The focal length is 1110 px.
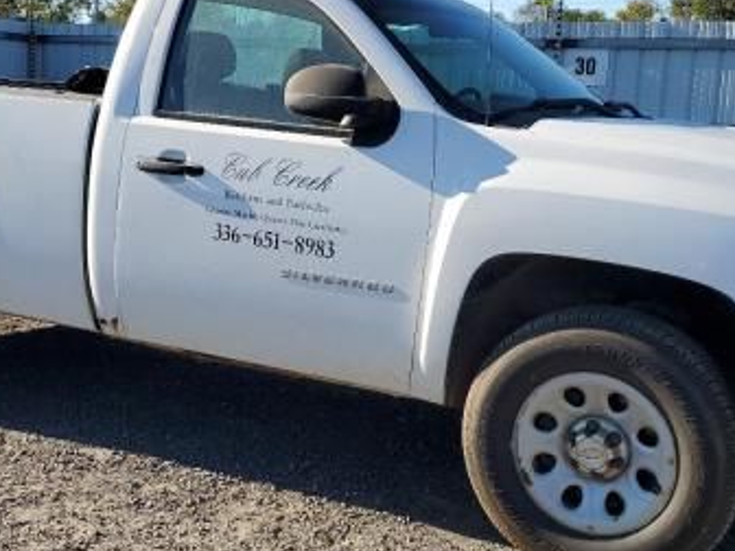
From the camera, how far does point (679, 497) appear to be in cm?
356

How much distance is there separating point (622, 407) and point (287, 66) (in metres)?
1.76

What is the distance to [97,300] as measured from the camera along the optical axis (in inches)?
177

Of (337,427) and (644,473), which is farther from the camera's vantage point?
(337,427)

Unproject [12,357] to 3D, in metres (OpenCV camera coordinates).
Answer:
(-1.96, 0.45, 6.07)

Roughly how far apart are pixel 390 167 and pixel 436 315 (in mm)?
544

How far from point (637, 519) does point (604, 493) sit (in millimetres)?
133

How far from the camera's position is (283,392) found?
5.66 m

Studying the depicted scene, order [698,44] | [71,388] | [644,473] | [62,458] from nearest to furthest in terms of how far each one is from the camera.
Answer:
[644,473] → [62,458] → [71,388] → [698,44]

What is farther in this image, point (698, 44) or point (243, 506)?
point (698, 44)

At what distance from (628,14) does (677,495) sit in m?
48.0

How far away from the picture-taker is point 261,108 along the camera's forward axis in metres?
4.21

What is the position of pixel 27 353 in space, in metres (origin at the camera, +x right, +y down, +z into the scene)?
(-1.90, 0.43, 6.16)

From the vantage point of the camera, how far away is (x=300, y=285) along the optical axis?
407 centimetres

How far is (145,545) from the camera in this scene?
379 centimetres

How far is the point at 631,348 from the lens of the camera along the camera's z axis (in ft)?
11.7

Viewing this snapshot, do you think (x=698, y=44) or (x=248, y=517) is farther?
(x=698, y=44)

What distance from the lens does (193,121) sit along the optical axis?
4.29 m

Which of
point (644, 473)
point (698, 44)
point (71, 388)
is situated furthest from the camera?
point (698, 44)

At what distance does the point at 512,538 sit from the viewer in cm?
384

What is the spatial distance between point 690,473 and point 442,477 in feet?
4.43

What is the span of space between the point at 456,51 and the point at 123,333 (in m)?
1.75

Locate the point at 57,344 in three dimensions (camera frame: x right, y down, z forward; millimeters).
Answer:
(-1781, 396, 6342)
